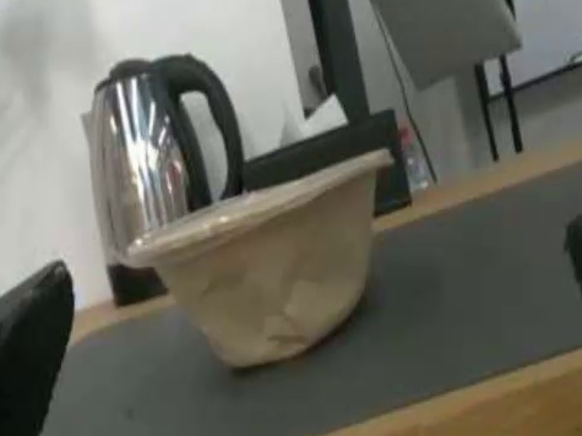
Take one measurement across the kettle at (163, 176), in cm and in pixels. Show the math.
Real span ≈ 20.0 cm
Endpoints: (94, 187), (243, 165)
Span in pixels = √((243 - 94)² + (187 - 165)²) = 151 px
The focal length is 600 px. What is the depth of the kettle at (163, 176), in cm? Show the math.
Distance = focal length × real span / span in pixels = 600 × 20.0 / 151 = 79.5 cm
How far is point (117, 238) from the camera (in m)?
0.783
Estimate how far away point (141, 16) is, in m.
0.903
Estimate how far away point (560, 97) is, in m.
2.669
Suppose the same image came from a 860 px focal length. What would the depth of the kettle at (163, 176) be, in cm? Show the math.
Distance = focal length × real span / span in pixels = 860 × 20.0 / 151 = 113.9 cm
